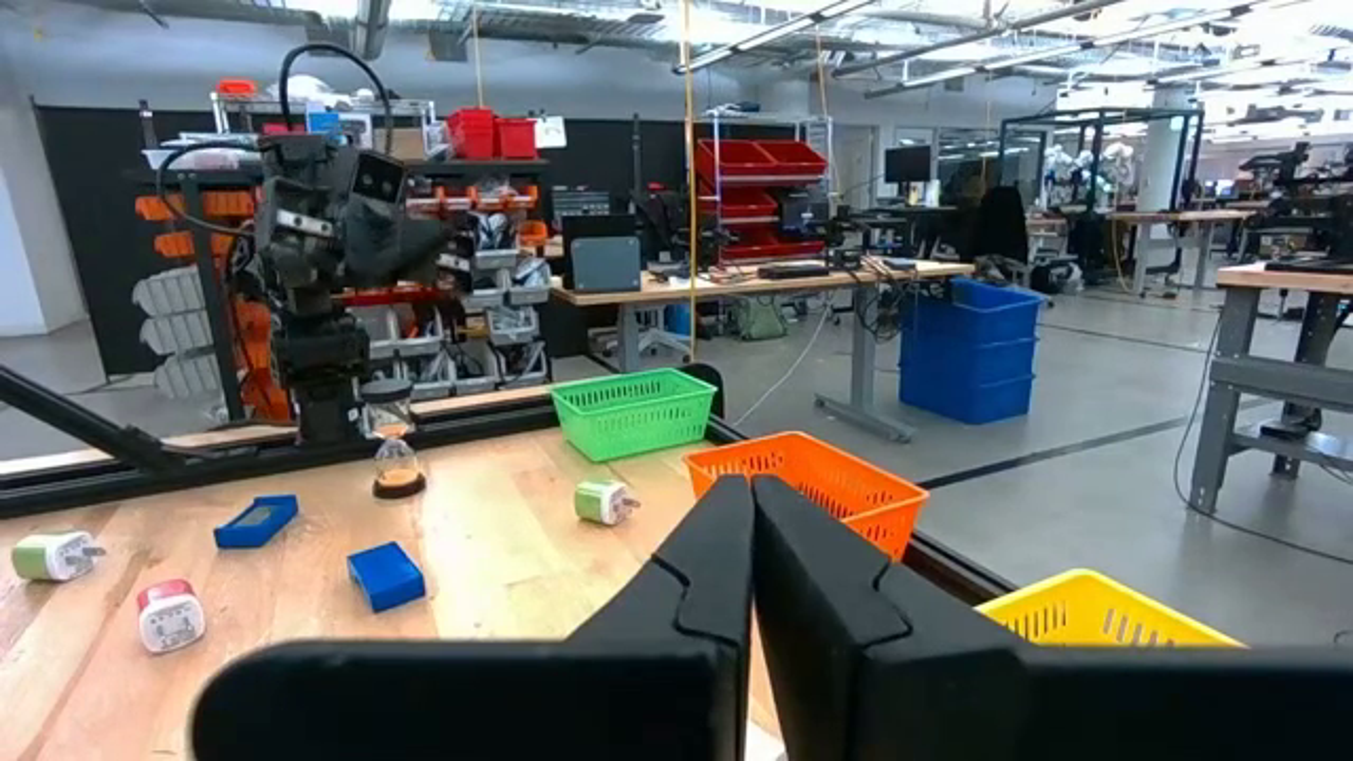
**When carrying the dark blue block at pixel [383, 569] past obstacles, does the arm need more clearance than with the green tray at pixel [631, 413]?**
no

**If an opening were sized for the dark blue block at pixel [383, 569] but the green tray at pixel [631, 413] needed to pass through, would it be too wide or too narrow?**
too narrow

